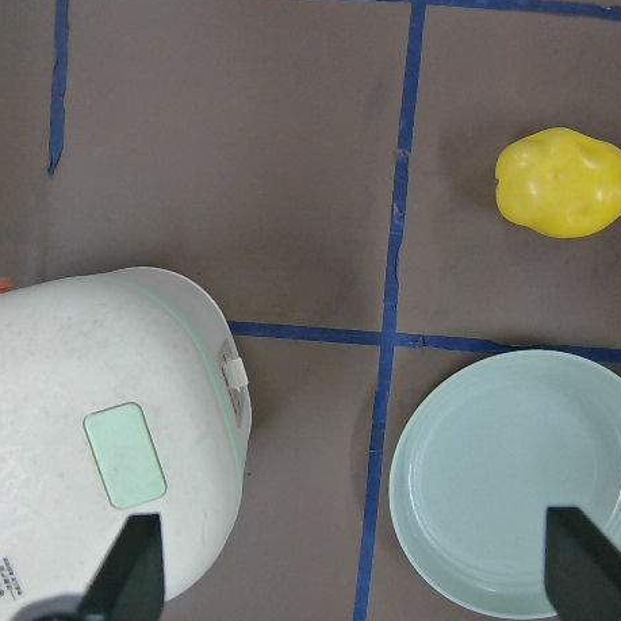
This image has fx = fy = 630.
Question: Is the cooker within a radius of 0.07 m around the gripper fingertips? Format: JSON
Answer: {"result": false}

